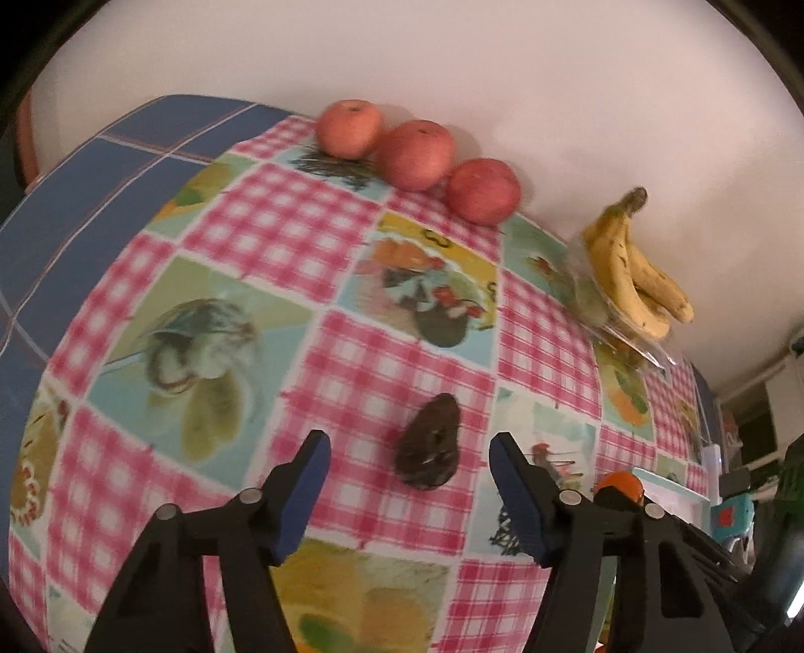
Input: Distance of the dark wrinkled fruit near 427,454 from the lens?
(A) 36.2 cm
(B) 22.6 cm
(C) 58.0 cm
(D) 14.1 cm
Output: D
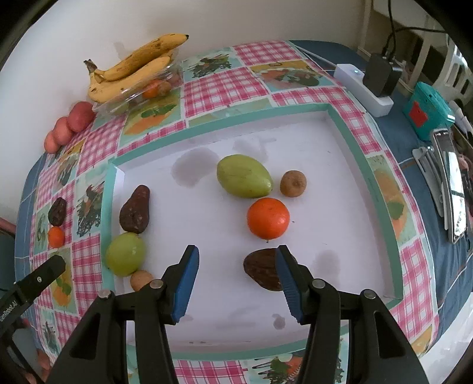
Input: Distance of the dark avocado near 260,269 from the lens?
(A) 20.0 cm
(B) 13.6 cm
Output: B
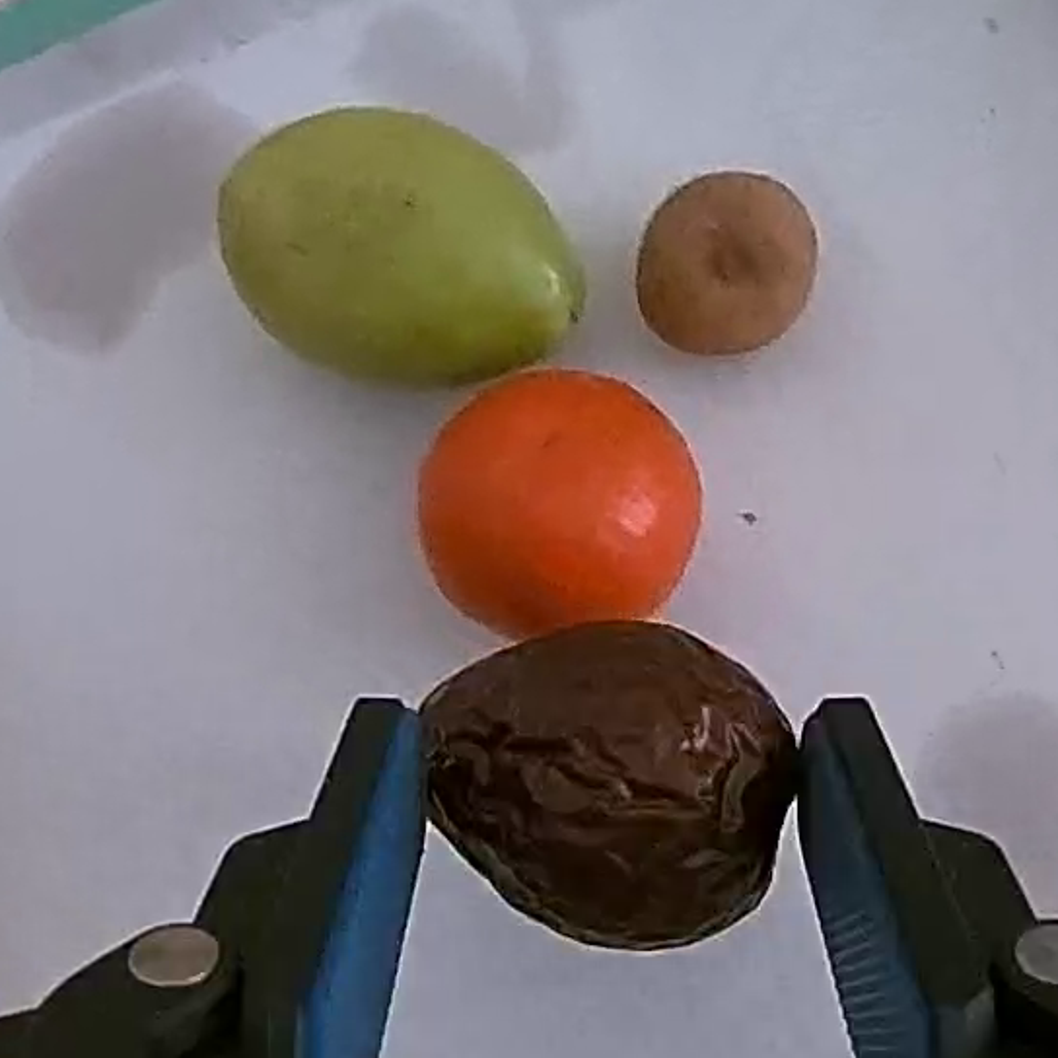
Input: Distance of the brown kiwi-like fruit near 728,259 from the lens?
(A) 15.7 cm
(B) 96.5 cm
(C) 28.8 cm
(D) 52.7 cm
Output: A
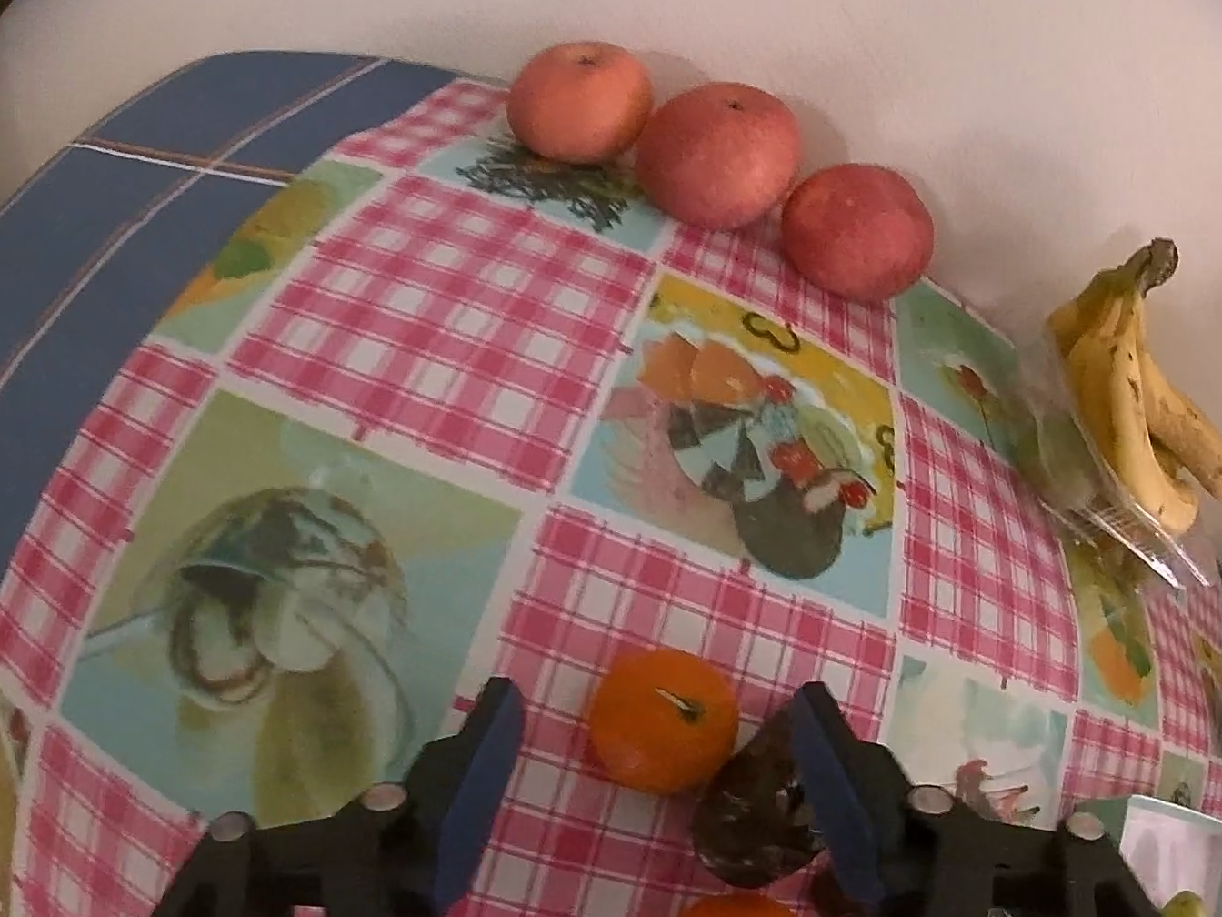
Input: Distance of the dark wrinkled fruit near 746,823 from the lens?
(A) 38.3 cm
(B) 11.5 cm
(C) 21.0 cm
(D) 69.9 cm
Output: B
